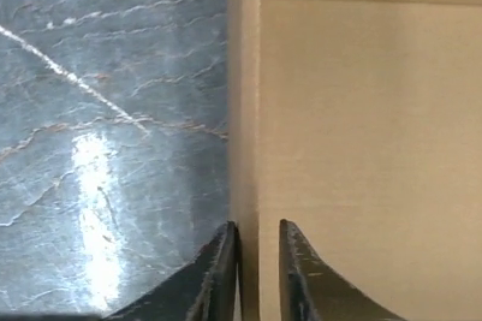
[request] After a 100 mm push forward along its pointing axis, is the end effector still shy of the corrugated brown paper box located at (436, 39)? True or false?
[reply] false
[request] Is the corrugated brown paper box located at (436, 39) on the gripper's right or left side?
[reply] right
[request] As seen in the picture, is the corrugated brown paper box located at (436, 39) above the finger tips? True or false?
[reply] true
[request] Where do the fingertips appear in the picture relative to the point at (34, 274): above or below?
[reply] above
